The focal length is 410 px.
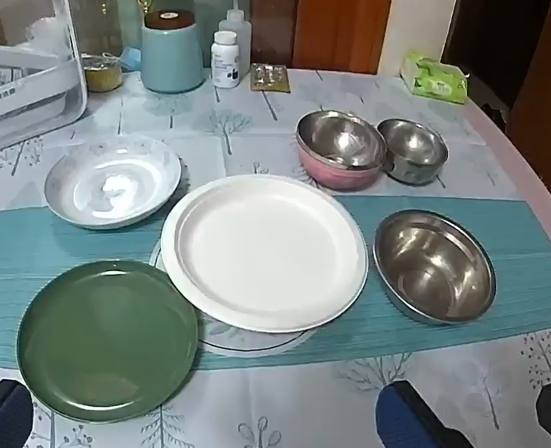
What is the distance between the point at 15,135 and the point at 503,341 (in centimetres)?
74.1

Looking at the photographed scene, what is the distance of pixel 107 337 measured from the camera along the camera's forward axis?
0.356 meters

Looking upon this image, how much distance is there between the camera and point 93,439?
0.950 ft

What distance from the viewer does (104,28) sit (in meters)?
0.713

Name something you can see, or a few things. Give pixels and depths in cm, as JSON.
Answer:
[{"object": "patterned grey plate", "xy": [113, 181], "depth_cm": 51.0}, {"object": "pink-sided steel bowl", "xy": [340, 148], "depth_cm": 55.8}, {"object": "teal canister", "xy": [171, 50], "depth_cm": 62.7}, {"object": "green plate", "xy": [107, 340], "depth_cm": 35.4}, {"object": "white plate", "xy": [265, 252], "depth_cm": 45.8}, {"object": "small steel bowl", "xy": [412, 151], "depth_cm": 58.8}]

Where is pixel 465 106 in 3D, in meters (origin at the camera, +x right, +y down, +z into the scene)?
(0.425, -0.262, 0.813)

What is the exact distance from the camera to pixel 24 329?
0.330 metres

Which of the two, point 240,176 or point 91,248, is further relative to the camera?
point 240,176

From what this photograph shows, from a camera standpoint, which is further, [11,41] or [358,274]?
[11,41]

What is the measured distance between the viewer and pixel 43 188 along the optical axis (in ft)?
1.616

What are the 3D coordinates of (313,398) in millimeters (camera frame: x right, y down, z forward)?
(38, 155, 348)

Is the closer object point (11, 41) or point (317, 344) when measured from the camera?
point (317, 344)

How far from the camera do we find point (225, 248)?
1.498 ft

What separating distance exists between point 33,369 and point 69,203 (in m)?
0.233

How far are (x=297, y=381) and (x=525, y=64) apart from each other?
2922 millimetres

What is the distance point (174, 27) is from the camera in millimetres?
610

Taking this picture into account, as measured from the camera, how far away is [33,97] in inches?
20.18

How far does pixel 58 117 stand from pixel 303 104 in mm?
413
